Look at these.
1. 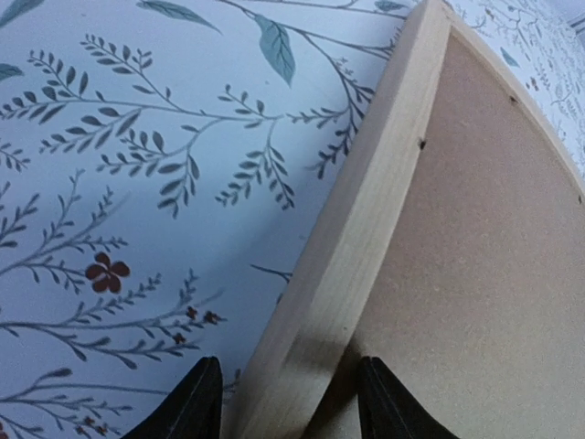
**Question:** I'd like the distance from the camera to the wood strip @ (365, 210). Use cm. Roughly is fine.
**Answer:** 10 cm.

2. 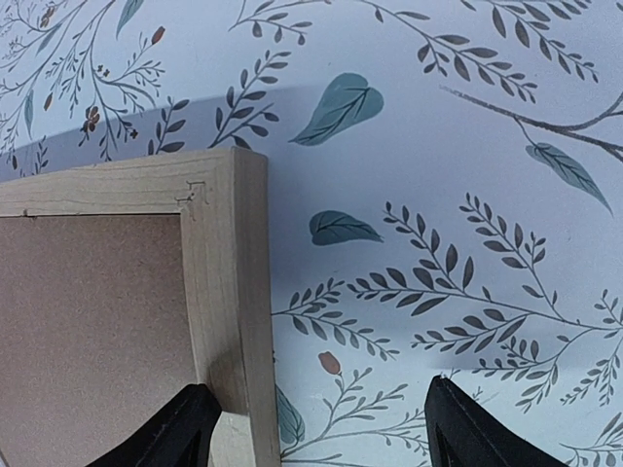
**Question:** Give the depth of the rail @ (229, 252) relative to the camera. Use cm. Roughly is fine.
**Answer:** 9 cm.

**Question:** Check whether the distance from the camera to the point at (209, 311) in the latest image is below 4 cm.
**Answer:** No.

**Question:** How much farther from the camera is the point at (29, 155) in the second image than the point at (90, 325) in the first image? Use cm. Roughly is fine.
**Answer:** 6 cm.

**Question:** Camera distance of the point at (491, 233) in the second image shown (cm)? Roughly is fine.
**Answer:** 10 cm.

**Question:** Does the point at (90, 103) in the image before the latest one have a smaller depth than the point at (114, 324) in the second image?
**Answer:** Yes.

